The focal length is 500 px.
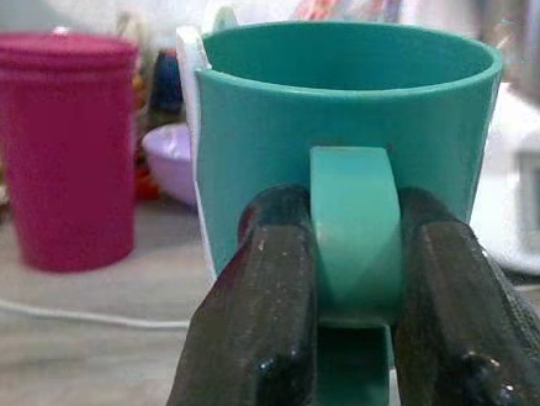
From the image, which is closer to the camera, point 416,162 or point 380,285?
point 380,285

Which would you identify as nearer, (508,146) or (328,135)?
(328,135)

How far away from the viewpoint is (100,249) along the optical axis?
1.265 feet

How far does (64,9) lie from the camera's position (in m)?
0.632

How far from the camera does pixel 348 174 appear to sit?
0.087 metres

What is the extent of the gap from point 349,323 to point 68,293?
32.2cm

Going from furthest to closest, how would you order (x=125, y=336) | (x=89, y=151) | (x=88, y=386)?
1. (x=89, y=151)
2. (x=125, y=336)
3. (x=88, y=386)

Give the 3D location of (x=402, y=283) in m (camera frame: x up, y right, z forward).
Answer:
(-0.012, 0.020, 0.073)

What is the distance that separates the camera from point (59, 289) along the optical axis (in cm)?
36.2

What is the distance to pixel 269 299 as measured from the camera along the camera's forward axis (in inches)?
2.45

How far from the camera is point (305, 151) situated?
0.320ft

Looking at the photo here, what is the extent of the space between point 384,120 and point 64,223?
12.81 inches

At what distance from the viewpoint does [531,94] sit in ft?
1.372

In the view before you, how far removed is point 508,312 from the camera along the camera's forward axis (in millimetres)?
61

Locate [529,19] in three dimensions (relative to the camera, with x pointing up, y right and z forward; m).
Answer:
(0.160, 0.226, 0.418)

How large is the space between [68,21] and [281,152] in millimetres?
633

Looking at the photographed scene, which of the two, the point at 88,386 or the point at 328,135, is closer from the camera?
the point at 328,135

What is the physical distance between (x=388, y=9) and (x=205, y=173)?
50.3 centimetres

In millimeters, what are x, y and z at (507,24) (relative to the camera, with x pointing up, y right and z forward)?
(163, 216, 437)

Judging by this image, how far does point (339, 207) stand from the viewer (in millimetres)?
80

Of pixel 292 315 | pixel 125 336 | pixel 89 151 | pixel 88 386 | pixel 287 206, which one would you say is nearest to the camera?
pixel 292 315
